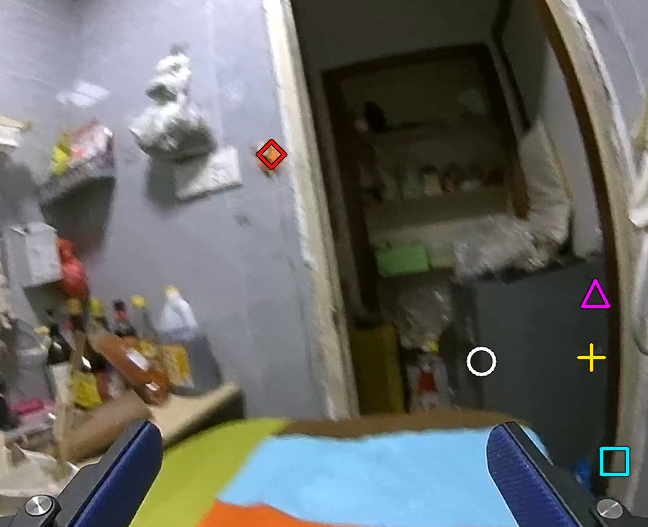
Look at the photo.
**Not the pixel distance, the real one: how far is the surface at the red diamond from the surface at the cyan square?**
112.7 cm

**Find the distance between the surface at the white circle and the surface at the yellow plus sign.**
38.6 cm

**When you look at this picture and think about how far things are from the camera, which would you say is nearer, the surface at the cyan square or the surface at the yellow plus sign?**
The surface at the cyan square

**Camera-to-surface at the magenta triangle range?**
101.4 cm

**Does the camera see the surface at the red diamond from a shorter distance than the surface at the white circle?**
Yes

